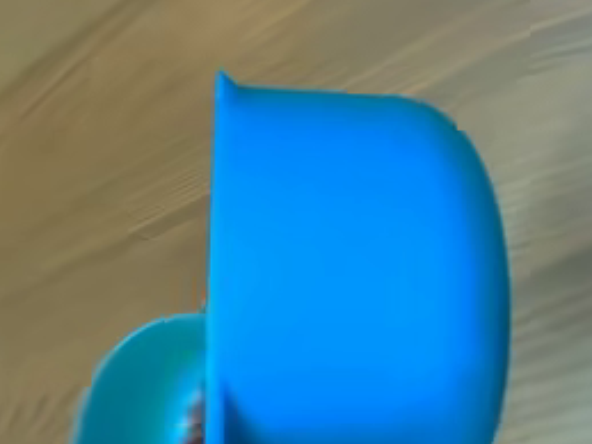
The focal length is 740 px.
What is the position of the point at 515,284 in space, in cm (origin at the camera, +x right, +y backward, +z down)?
(10.3, -36.1, 3.0)

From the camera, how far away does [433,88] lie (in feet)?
1.286

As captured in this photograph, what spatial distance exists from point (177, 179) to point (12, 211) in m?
0.176

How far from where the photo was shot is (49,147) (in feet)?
1.825

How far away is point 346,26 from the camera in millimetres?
423

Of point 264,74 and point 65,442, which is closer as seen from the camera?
point 264,74

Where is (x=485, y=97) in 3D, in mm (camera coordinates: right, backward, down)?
(92, -376, -61)

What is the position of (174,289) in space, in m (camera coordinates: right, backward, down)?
(-0.079, -0.475, 0.044)

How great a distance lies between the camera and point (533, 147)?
0.362 m

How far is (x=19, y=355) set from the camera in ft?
1.818

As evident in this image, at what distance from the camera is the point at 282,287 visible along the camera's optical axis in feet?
0.320

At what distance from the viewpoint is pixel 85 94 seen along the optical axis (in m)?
0.538

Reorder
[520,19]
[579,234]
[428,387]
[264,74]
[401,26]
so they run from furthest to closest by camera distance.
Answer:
[264,74], [401,26], [520,19], [579,234], [428,387]

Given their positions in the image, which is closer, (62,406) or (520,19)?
(520,19)

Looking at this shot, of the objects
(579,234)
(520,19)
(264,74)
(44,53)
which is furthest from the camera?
(44,53)

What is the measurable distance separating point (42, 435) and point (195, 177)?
0.763ft

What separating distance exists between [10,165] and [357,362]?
543 millimetres

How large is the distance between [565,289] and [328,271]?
27.6cm

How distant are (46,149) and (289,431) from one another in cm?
50.6

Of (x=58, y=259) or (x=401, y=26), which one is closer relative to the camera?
(x=401, y=26)

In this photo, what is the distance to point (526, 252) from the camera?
1.179 feet

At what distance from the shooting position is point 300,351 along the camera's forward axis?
97 millimetres

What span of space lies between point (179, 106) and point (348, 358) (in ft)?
1.342
